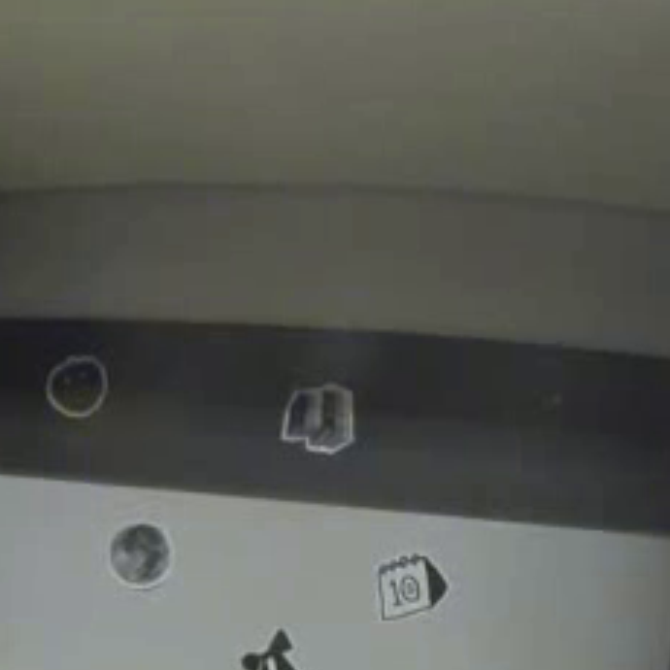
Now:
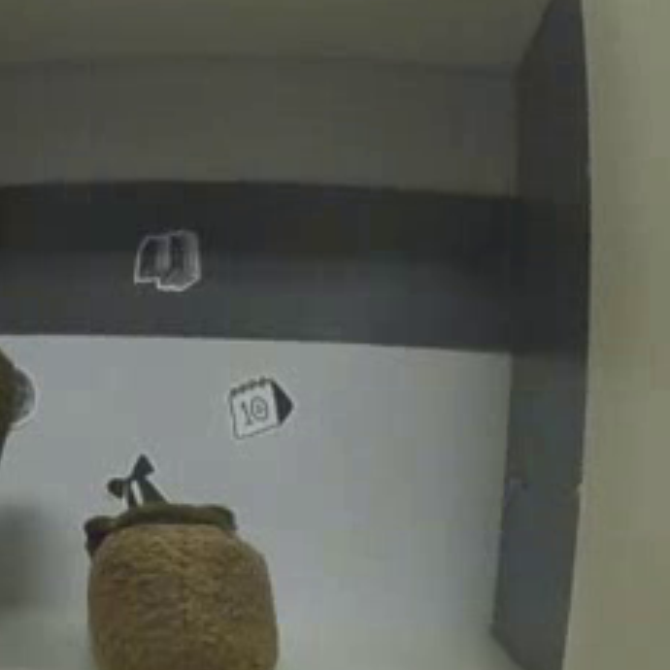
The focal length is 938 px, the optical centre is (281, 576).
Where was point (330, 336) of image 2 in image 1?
[489, 511]
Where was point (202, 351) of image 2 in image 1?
[351, 520]
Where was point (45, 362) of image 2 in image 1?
[182, 520]
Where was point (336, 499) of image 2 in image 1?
out of view
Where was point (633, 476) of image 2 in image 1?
out of view
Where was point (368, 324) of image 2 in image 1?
[533, 496]
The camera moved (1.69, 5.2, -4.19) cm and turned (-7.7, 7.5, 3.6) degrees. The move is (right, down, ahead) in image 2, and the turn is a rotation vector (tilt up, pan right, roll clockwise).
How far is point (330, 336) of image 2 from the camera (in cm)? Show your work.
In image 1: (489, 511)
Lens distortion: too large to triangulate
Estimated depth ~ 59.9 cm
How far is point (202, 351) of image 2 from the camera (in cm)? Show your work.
In image 1: (351, 520)
Lens distortion: too large to triangulate
Estimated depth ~ 60.3 cm
